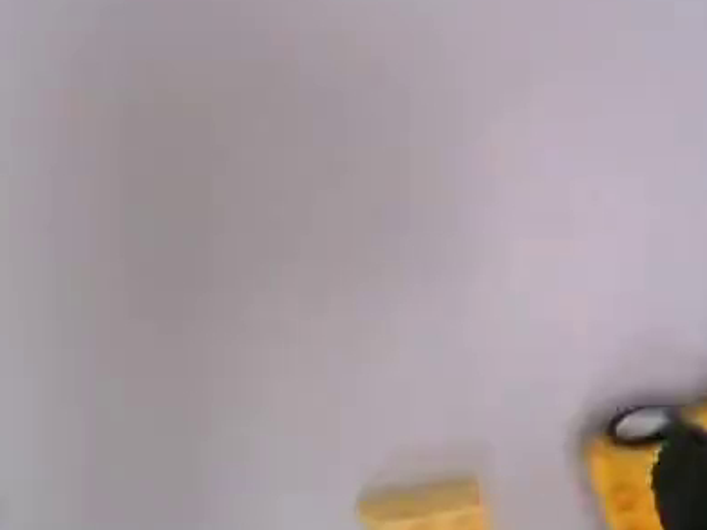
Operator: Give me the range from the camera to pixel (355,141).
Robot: 10.3 inches
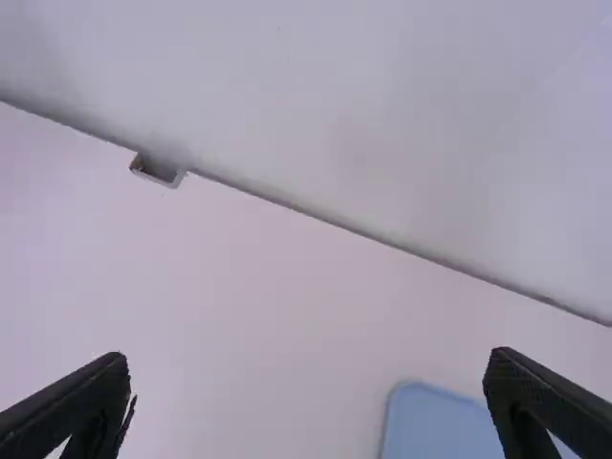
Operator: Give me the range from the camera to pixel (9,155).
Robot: 17.5 inches
